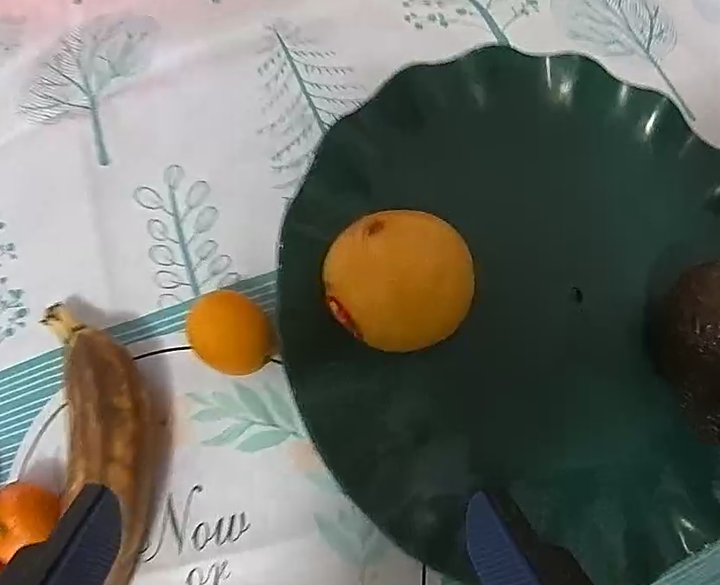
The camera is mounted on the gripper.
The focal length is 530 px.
Q: Find the distance between the surface at (x=48, y=481) and the surface at (x=302, y=359). (Unit: centimeters) Just the number.
A: 13.6
Q: Find the distance between the surface at (x=430, y=367) and the surface at (x=121, y=367). (Unit: centimeters) Just the number.
A: 12.4
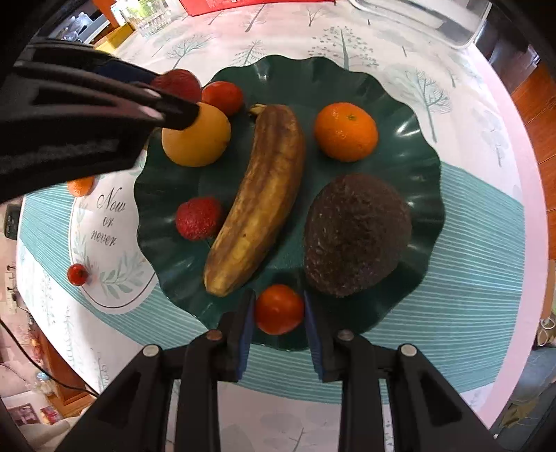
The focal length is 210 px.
Q: Find the distance between the surface at (x=328, y=206) and the surface at (x=291, y=320). (Unit: centimeters) Just the number.
A: 6.3
Q: Find the distance between the surface at (x=364, y=179) and the surface at (x=369, y=356). (Unit: centimeters) Just the number.
A: 8.4
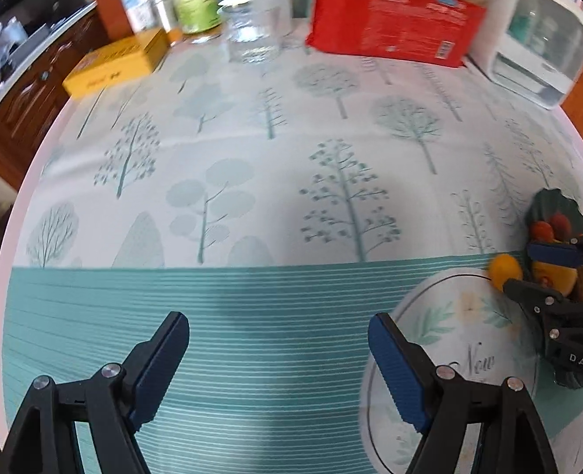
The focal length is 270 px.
Q: Find the distance between the surface at (x=144, y=365) and the surface at (x=247, y=303). (Unit: centimeters) Just the number.
A: 12.7
Q: Find the distance between the surface at (x=250, y=403) and the surface at (x=410, y=402). (Unit: centimeters) Just the number.
A: 13.4
